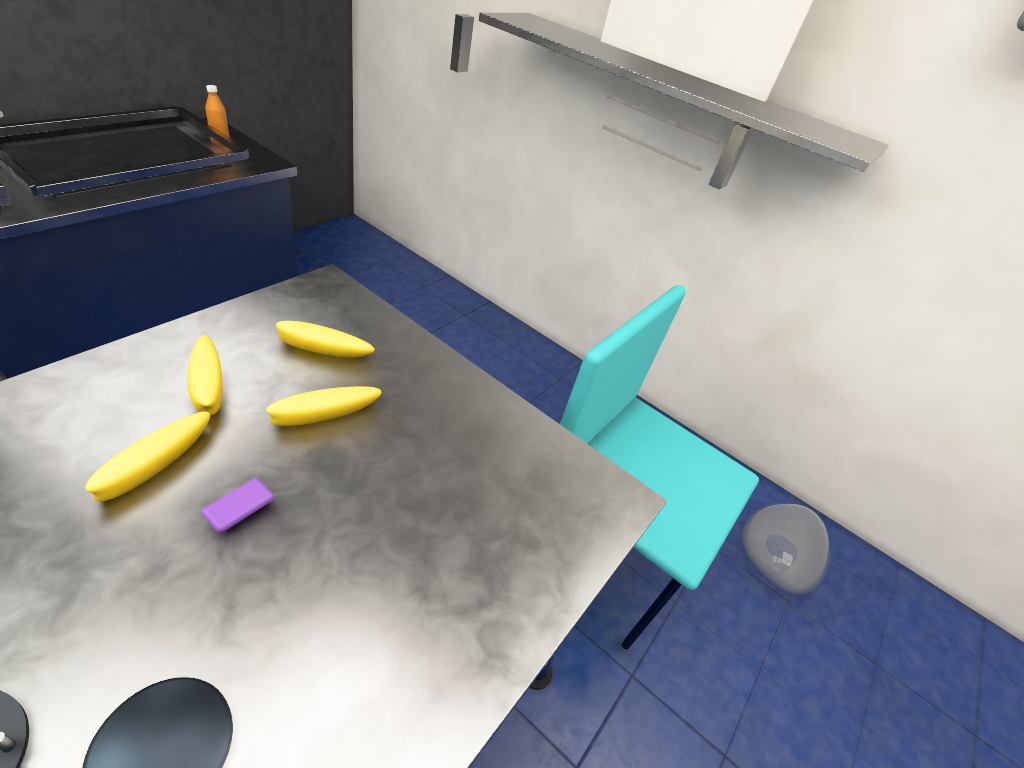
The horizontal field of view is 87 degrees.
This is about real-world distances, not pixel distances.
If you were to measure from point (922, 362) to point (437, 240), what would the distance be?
2.183 metres

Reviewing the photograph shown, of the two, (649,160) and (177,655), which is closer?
(177,655)

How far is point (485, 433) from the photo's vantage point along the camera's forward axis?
40.11 inches

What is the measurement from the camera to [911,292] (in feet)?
5.478

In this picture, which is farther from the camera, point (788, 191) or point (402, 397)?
point (788, 191)

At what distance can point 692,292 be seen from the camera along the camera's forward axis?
2.119 metres

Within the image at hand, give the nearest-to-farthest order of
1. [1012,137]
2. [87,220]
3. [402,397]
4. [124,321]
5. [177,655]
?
[177,655]
[402,397]
[1012,137]
[87,220]
[124,321]

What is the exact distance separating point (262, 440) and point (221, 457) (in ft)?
0.217

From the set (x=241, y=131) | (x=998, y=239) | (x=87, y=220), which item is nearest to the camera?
(x=998, y=239)

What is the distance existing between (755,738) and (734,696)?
0.359 ft

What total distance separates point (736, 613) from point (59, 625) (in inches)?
70.19

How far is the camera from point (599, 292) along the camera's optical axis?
2393 millimetres

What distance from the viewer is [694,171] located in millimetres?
1913

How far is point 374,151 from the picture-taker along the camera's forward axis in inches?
113.96

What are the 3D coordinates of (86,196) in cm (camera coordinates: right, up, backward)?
(-135.3, 59.6, -172.3)

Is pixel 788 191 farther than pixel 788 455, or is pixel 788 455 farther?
pixel 788 455

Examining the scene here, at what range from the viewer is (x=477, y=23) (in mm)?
2184

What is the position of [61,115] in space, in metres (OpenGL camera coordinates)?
(-1.616, 0.963, -1.943)

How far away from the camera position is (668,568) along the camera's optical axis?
130.3 cm

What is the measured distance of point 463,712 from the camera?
674 millimetres

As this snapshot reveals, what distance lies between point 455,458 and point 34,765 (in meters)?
0.621

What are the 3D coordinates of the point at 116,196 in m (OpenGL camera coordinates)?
(-1.281, 0.607, -1.755)

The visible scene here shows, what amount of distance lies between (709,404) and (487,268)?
1.261 meters
